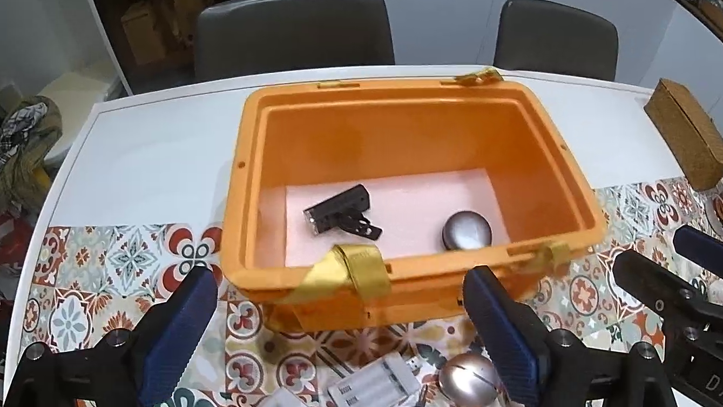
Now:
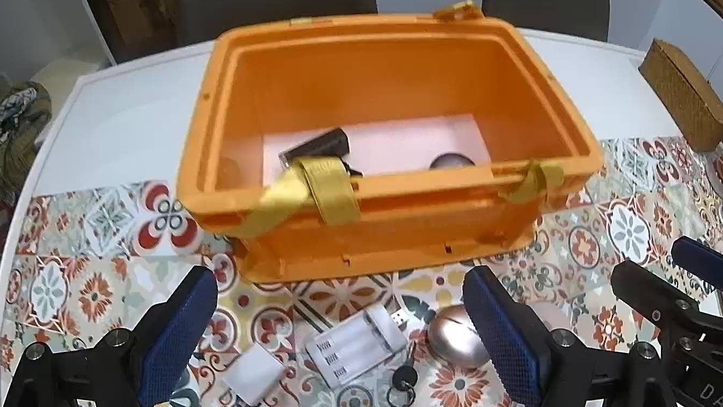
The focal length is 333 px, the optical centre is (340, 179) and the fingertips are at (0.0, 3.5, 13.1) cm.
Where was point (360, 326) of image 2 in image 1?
[378, 372]
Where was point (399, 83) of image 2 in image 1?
[419, 143]
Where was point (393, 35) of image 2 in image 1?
[417, 99]
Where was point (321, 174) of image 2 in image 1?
[359, 260]
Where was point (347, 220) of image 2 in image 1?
[379, 296]
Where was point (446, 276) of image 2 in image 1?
[457, 326]
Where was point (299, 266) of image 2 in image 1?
[323, 317]
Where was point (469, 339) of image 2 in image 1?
[475, 382]
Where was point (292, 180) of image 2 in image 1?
[332, 262]
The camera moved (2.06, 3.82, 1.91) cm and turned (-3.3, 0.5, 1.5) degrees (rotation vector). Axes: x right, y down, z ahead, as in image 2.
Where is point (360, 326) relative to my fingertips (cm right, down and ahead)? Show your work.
Same point in image 1: (378, 372)
Lens distortion: too large to triangulate
Estimated depth ≈ 26.6 cm
Right of the camera ≈ 1.8 cm
Down from the camera ≈ 12.6 cm
From the fingertips = (right, down, depth) − fingertips = (1.8, 12.6, 26.6) − (0.0, 3.5, 13.1) = (1.8, 9.1, 13.5) cm
Would closing now pinch that exact spot? no
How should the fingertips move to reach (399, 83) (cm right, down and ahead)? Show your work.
Same point in image 1: (419, 143)
Lens distortion: too large to triangulate
Estimated depth ≈ 33.7 cm
Right of the camera ≈ 6.3 cm
Down from the camera ≈ -10.1 cm
From the fingertips = (right, down, depth) − fingertips = (6.3, -10.1, 33.7) − (0.0, 3.5, 13.1) = (6.3, -13.6, 20.6) cm
Would closing now pinch that exact spot? no
